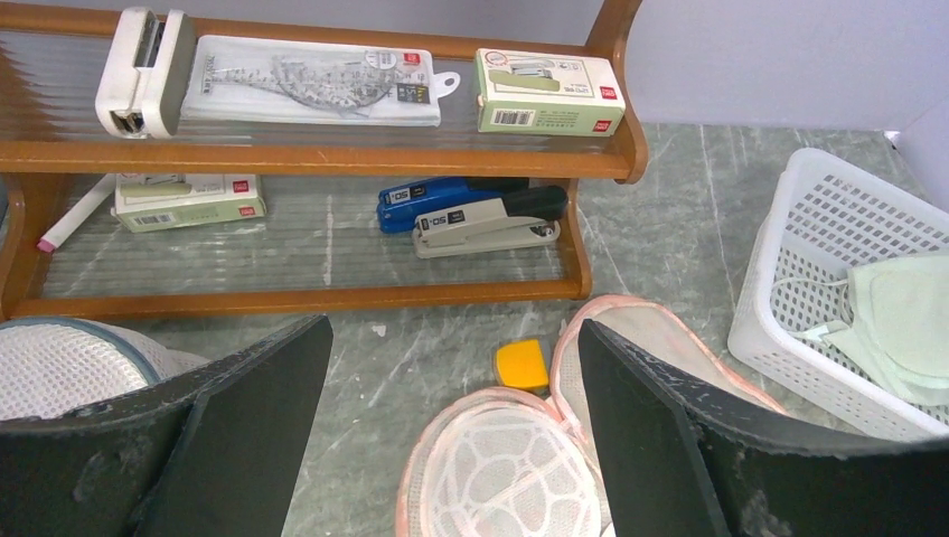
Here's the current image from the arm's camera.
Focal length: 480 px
Q1. open gripper how much for the small yellow block at pixel (518,363) in mm? Use a full sentence.
A1. Edge to edge, the small yellow block at pixel (518,363) spans 43 mm.

Q2. What distance separates the basket at pixel (845,223) from the camera in mm? Use a full sentence.
A2. Relative to the camera, the basket at pixel (845,223) sits at a depth of 543 mm.

Q3. At what distance from the camera does the small yellow block at pixel (518,363) appear in mm? Use a full sentence.
A3. In this image, the depth of the small yellow block at pixel (518,363) is roughly 429 mm.

